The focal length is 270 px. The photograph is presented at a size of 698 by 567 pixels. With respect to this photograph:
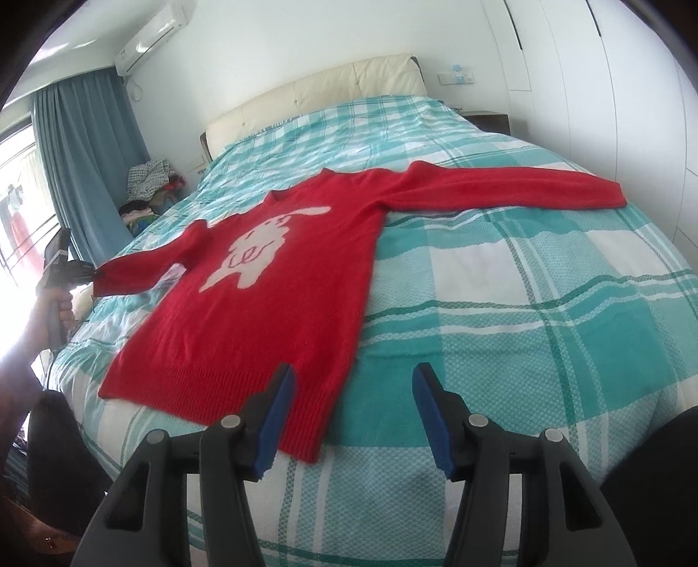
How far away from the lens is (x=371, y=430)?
13.9 centimetres

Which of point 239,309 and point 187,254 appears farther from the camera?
point 187,254

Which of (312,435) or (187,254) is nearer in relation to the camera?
(312,435)

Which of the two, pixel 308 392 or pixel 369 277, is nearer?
pixel 308 392

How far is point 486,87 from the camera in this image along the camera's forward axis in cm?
129.1

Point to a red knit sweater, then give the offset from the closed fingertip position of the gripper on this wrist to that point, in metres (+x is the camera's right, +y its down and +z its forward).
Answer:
(279, 279), offset (-0.074, -0.057, 0.138)

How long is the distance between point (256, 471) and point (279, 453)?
3.64 inches

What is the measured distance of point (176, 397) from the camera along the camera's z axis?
18.7 centimetres

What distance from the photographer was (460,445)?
67 mm

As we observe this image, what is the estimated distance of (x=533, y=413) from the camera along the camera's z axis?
0.112m

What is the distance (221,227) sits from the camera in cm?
50.3

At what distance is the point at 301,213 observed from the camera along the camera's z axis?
0.410 metres

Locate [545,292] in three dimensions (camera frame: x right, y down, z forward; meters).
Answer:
(0.149, -0.005, 0.168)

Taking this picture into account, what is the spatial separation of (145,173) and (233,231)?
236.8cm

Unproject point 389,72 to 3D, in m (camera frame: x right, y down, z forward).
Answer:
(0.238, -1.427, 1.226)

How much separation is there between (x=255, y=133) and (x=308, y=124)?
1.491ft

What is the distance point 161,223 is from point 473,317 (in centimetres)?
146.8

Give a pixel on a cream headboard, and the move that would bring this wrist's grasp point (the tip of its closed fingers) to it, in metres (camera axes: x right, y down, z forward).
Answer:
(314, 96), offset (-0.237, -1.346, 1.228)

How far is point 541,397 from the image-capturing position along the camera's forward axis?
116mm

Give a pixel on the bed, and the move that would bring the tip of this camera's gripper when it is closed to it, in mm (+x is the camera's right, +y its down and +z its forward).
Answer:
(524, 305), offset (123, -32, 35)
